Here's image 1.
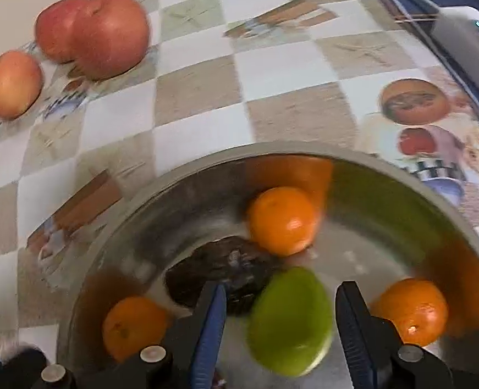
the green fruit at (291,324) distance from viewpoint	14 centimetres
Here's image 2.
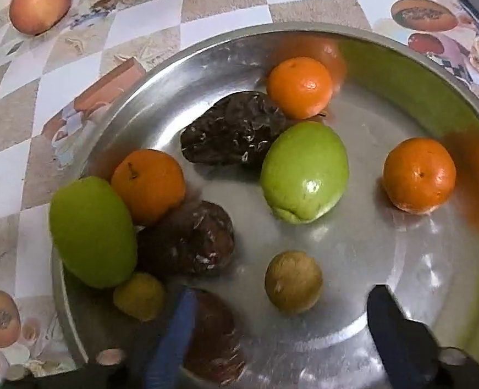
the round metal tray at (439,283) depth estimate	14 centimetres
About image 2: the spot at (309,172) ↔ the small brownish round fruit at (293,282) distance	5 centimetres
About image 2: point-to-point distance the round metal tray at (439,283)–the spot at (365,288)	4 centimetres
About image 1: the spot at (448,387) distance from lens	6 centimetres
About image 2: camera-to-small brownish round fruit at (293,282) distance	13 centimetres
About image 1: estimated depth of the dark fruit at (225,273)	15 centimetres
